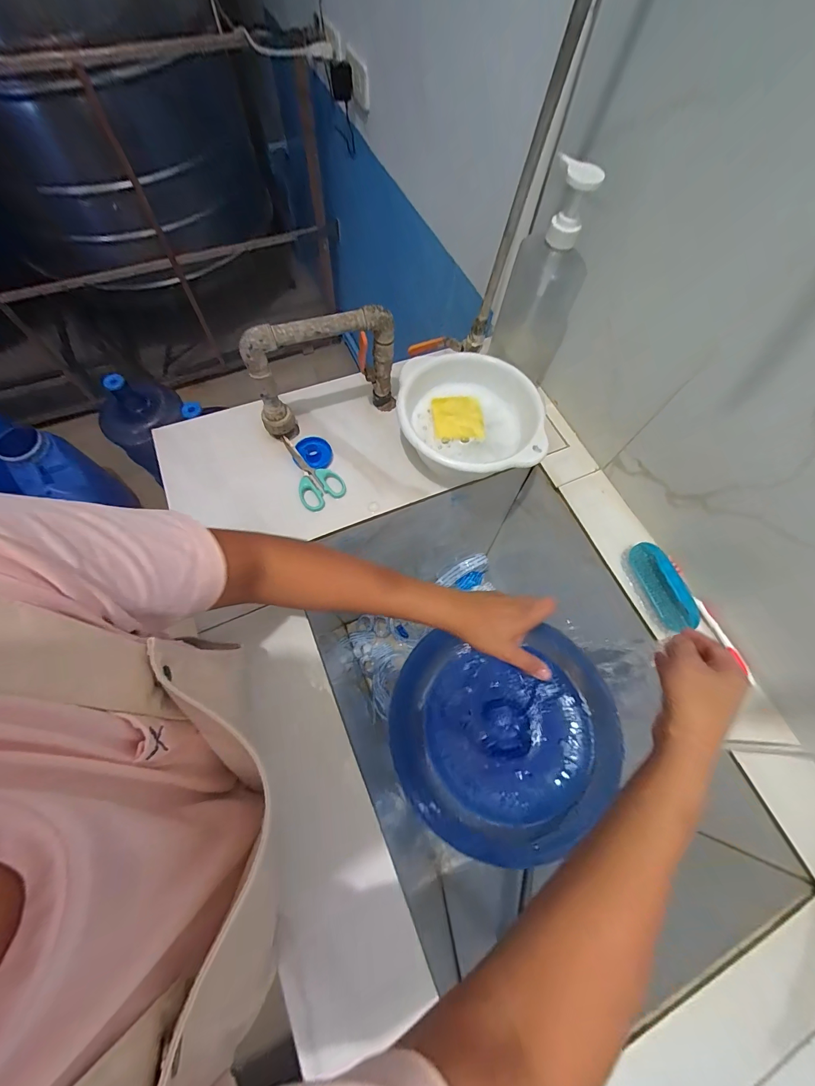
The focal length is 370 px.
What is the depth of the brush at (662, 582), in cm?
48.8
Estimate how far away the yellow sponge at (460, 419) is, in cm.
56.3
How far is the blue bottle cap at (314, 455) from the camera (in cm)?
56.1
